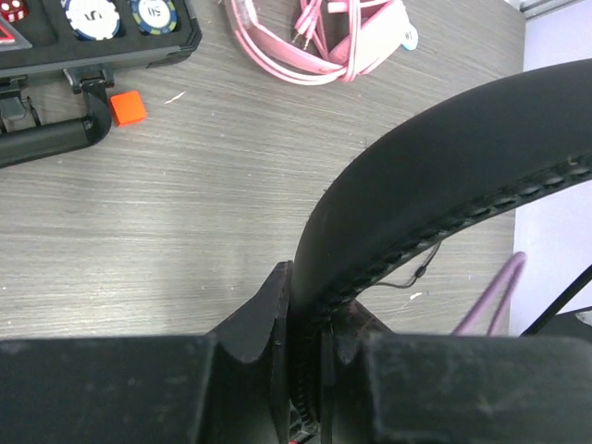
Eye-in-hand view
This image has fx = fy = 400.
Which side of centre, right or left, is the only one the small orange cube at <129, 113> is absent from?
right
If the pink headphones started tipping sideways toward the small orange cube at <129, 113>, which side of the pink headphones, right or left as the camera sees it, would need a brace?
left
